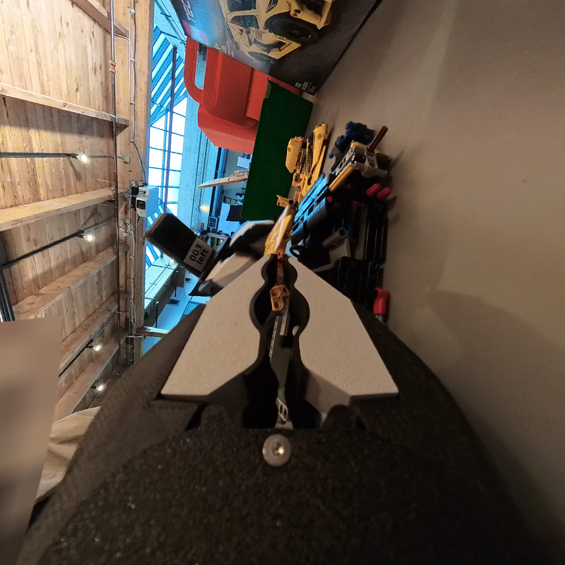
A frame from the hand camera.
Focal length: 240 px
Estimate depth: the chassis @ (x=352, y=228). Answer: Around 16.8 centimeters
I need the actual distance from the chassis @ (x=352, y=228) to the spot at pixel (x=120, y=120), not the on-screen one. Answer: Around 573.7 centimeters
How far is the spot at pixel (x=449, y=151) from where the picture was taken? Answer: Around 12.1 centimeters
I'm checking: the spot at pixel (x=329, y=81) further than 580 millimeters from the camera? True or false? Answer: False
